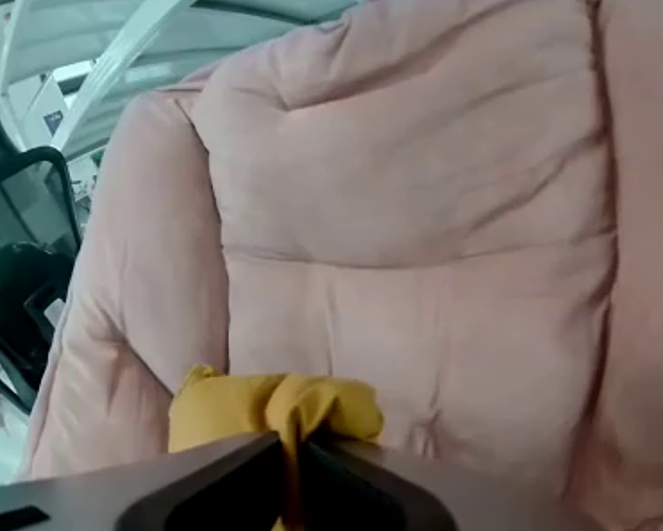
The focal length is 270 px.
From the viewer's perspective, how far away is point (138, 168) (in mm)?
250

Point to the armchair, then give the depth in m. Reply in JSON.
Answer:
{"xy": [440, 211], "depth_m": 0.188}

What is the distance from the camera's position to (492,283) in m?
0.183

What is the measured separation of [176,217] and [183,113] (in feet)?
0.414

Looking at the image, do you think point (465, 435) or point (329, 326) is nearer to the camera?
point (465, 435)

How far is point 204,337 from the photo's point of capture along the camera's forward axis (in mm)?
262

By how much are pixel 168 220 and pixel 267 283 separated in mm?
126

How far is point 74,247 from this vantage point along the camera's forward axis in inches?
22.85

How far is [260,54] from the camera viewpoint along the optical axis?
21.4 centimetres

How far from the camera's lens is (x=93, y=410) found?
0.186 m

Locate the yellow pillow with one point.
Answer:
[265, 408]

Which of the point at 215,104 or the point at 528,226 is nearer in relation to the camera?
the point at 528,226

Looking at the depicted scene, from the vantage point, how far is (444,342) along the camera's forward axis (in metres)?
0.195

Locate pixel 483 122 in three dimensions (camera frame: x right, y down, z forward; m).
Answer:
(0.101, -0.096, 0.163)

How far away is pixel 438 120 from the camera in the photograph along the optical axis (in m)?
0.172

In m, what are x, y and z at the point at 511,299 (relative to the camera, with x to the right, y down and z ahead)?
(0.127, 0.021, 0.174)

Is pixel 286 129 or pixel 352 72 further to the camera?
pixel 286 129

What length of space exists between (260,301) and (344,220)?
125 mm

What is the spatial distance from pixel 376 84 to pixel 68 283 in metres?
0.850
